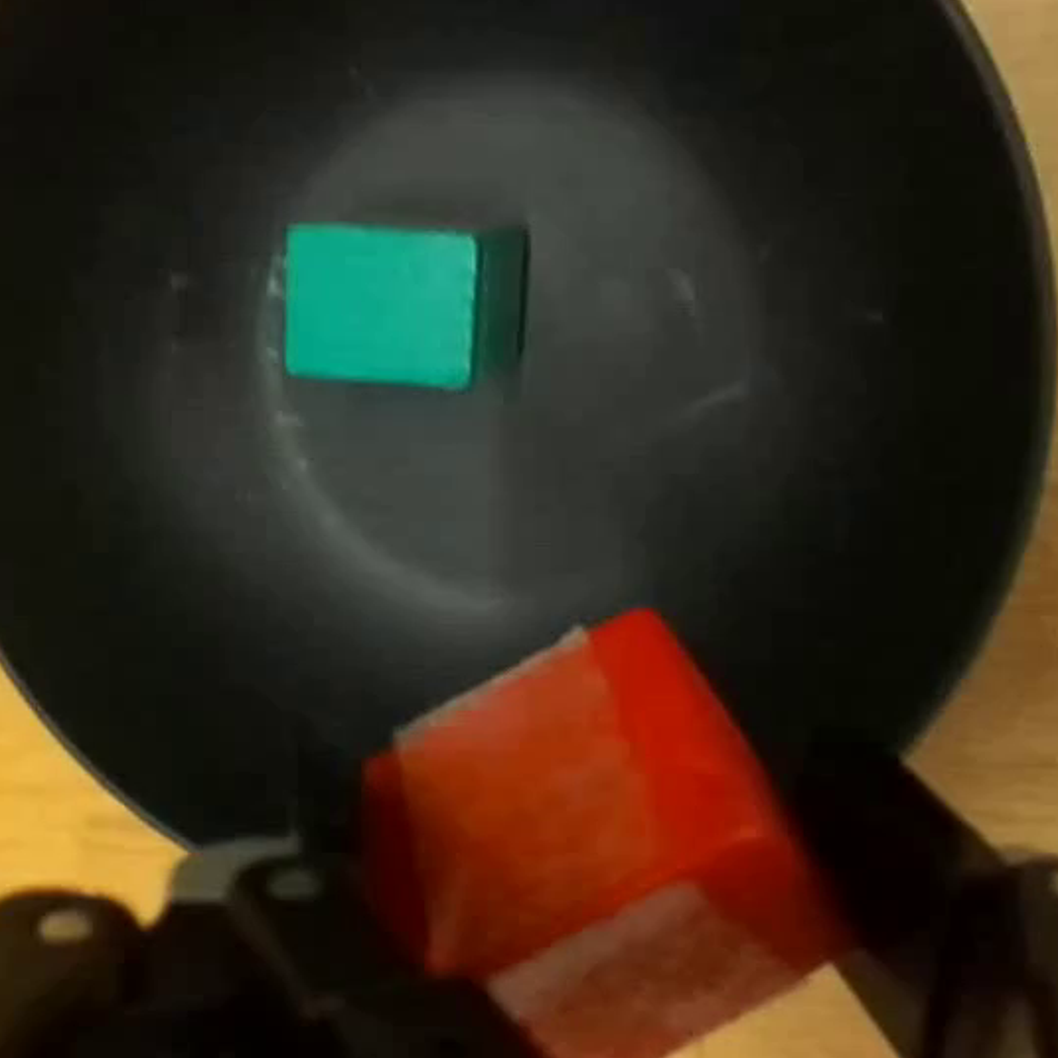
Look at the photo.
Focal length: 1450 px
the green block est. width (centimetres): 2.4
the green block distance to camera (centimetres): 23.2
